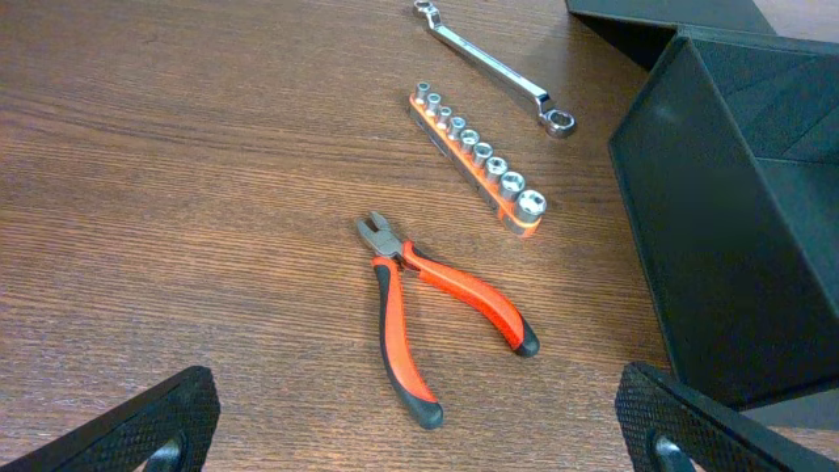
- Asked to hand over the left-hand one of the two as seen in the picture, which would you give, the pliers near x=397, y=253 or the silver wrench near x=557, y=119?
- the pliers
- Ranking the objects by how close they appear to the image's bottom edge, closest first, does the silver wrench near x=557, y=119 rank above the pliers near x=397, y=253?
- no
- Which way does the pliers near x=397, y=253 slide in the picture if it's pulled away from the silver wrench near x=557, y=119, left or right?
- left
